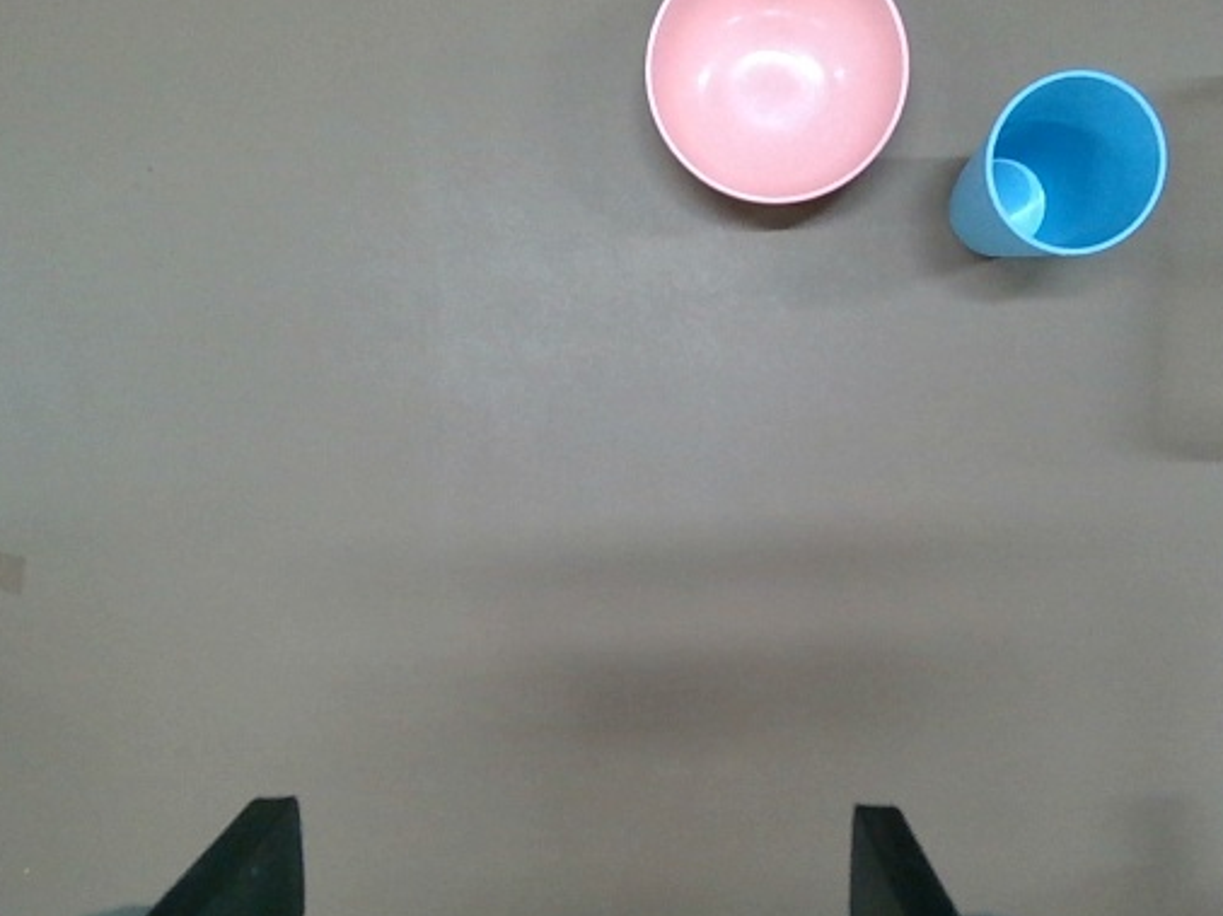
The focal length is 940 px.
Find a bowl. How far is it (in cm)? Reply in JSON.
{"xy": [777, 51], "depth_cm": 51.4}
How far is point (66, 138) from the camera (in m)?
0.540
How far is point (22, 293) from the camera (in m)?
0.550
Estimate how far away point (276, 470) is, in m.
0.556
